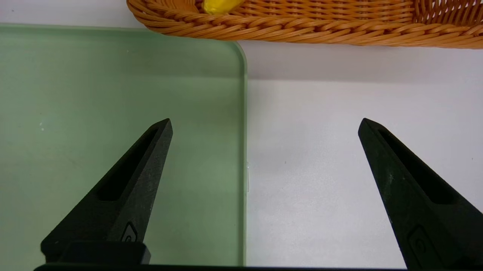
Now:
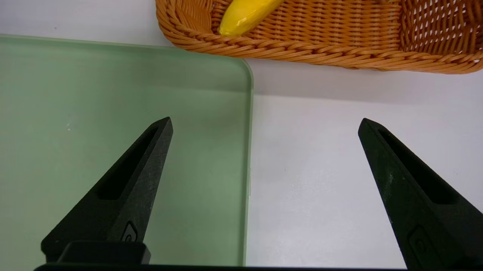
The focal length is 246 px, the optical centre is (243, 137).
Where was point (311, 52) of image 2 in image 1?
[314, 29]
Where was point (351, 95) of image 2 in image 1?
[357, 75]
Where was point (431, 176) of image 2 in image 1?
on the gripper
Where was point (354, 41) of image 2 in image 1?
[361, 12]
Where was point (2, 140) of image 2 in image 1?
out of view
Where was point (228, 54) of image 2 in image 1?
[214, 37]
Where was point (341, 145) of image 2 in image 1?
[347, 132]
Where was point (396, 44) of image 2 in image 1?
[409, 13]
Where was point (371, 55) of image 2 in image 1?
[385, 31]
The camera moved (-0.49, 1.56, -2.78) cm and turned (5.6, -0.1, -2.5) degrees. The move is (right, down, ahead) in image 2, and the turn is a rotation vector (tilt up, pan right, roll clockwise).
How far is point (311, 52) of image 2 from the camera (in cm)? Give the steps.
In image 1: (314, 29)
Lens distortion: small
With the camera's turn undone = (314, 29) rotated by (-5.6, 0.1, 2.5) degrees = (316, 60)
Parallax in y = 60 − 52 = 8 px, too small to triangulate
Estimated depth ≈ 20.5 cm
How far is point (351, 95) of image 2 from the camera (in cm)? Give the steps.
In image 1: (357, 75)
Lens distortion: small
With the camera's turn undone = (357, 75) rotated by (-5.6, 0.1, 2.5) degrees = (357, 105)
Parallax in y = 105 − 95 = 10 px
Pixels from centre = 105 − 137 = -32 px
Depth = (focal length × move down − pixels from centre × move ahead) ÷ parallax = (246 × 1.56 − (-32) × (-2.78)) ÷ 10 = (383.76 − 88.96) ÷ 10 = 294.8 ÷ 10 = 29.5 cm
